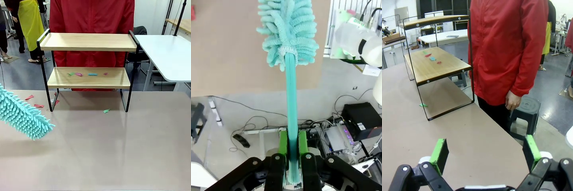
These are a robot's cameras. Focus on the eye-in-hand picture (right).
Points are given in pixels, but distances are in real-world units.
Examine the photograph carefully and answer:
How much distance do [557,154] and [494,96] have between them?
104.6 cm

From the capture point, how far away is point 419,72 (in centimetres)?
49.3

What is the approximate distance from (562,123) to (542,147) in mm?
505

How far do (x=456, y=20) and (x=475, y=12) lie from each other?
12.95 inches

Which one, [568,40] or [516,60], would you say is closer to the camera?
[516,60]

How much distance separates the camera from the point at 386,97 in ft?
2.138

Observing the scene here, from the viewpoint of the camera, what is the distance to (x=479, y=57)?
0.702 meters

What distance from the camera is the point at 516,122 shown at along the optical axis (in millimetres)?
1547

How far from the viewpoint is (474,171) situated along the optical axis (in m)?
0.348

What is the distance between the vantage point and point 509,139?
1.424ft

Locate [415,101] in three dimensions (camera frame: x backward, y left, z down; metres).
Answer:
(-0.618, 0.282, 0.029)

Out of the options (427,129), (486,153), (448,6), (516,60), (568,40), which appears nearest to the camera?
(486,153)

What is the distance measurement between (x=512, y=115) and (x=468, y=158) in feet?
3.146

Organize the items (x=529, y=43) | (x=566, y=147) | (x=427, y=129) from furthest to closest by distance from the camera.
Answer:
(x=566, y=147) > (x=529, y=43) > (x=427, y=129)

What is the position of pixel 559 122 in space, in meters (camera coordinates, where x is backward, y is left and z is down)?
(-1.577, -1.025, 0.332)

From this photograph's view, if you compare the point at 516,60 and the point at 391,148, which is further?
the point at 516,60

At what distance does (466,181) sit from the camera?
0.324 m

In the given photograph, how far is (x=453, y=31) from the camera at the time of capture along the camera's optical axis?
89.64 inches

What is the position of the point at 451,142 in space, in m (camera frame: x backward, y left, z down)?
(-0.430, 0.084, 0.149)

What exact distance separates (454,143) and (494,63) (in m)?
0.390

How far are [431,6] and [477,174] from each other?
7.157 metres

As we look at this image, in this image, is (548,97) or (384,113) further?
(548,97)

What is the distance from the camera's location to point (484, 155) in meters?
0.391
